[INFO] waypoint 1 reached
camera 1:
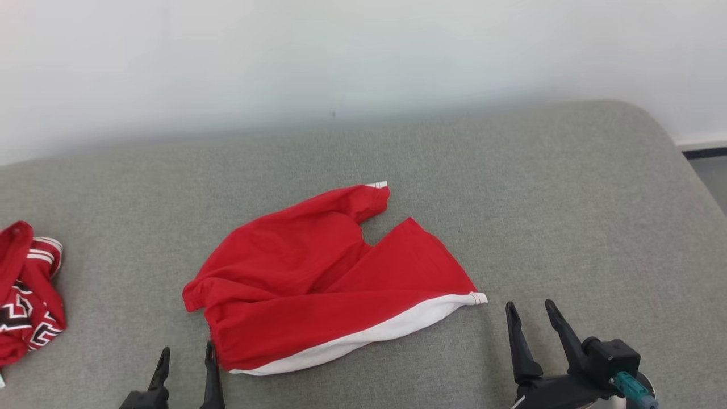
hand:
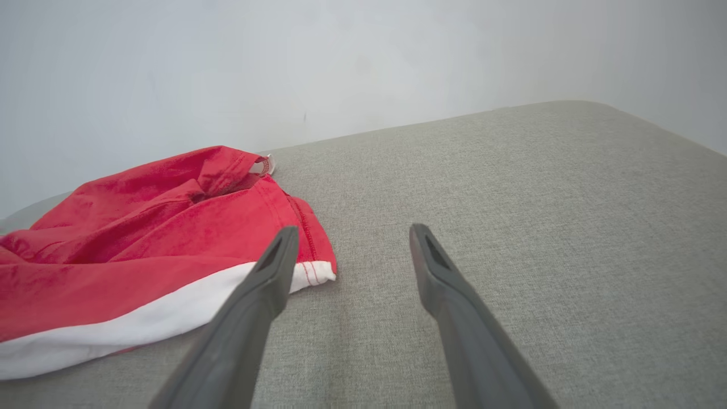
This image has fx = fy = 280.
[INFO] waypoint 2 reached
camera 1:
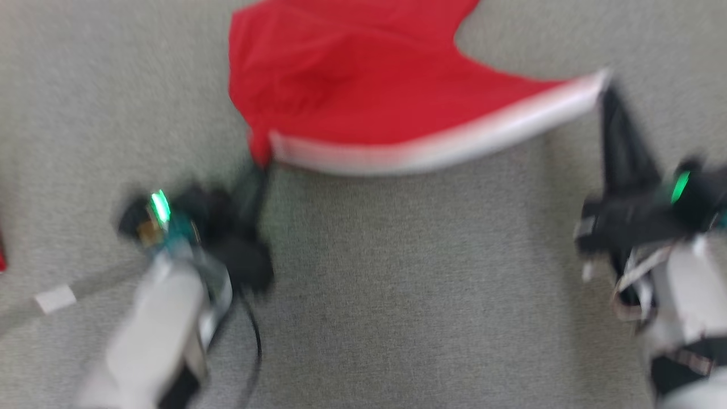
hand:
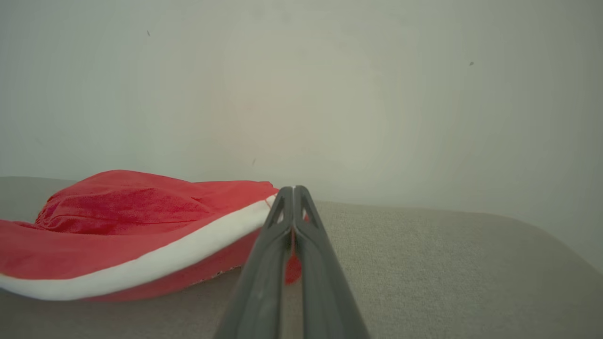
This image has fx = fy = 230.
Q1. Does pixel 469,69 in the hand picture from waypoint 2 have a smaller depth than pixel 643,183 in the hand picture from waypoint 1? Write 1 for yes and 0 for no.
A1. 0

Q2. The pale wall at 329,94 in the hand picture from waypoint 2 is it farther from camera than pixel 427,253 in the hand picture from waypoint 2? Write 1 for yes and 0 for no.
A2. 1

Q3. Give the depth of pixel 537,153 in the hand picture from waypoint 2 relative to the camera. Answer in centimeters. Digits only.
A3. 42.8

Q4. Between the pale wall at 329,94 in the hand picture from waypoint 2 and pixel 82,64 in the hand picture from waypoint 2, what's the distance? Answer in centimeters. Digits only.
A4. 56.4

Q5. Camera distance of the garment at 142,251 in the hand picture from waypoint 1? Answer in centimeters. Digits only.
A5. 22.0

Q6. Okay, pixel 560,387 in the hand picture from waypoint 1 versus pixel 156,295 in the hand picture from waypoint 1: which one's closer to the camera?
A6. pixel 560,387 in the hand picture from waypoint 1

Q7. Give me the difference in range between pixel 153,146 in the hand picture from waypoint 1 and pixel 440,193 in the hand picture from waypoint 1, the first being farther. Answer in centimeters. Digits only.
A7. 38.2

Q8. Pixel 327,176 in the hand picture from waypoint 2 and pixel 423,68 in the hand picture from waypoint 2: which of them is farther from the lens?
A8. pixel 327,176 in the hand picture from waypoint 2

